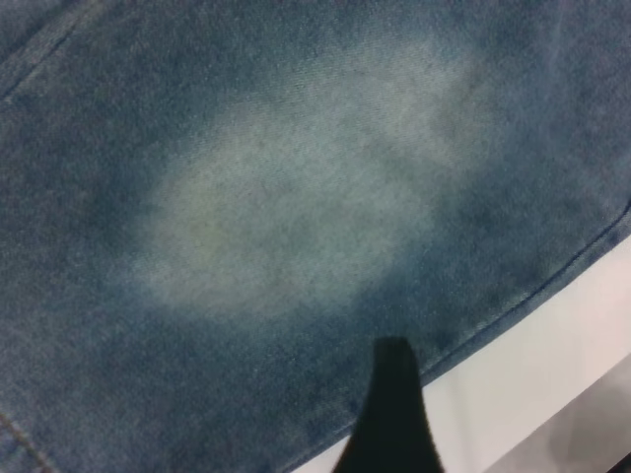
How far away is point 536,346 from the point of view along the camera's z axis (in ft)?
0.87

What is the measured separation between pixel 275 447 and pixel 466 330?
9.2cm

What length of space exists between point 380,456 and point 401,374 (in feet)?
0.08

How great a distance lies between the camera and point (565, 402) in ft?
0.88

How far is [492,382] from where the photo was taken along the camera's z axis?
0.26 metres

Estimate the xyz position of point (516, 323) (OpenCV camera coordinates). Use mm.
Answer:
(84, 35, 263)

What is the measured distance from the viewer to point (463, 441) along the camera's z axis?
26.2cm

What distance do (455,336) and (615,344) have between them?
0.08 meters

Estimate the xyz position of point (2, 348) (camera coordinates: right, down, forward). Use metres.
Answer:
(-0.117, 0.038, 0.224)

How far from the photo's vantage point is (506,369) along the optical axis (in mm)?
264

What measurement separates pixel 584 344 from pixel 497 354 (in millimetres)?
41

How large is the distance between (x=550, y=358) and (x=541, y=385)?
0.01 m

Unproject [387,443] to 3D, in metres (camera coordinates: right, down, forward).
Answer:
(0.009, 0.029, 0.088)

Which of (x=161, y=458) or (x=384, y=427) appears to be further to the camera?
(x=161, y=458)

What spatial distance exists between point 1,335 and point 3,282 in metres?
0.02

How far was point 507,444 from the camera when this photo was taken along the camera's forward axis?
0.26 metres

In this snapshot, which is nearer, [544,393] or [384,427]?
[384,427]

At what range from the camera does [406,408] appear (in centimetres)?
9.8

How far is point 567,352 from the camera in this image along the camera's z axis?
0.882 ft

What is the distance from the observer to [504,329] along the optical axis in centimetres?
26.1
